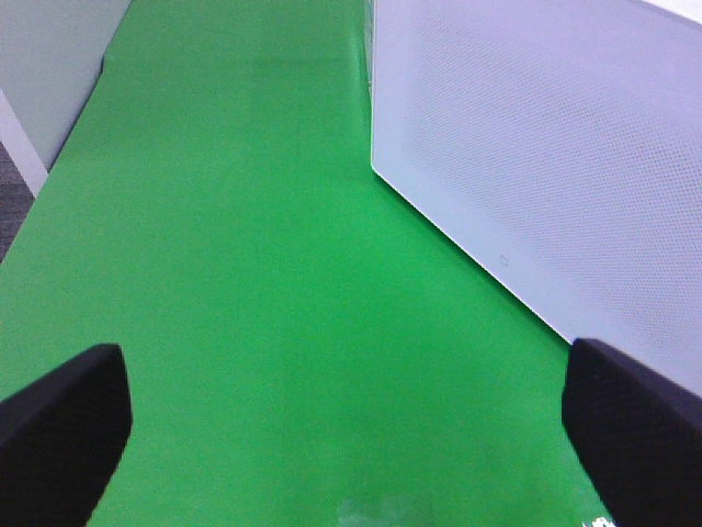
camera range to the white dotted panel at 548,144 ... 13.6 inches
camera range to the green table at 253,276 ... 18.7 inches
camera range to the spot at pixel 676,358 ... 13.1 inches
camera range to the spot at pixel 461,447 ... 14.5 inches
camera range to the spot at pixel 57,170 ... 22.9 inches
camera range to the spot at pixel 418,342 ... 16.8 inches
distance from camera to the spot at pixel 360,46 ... 29.4 inches
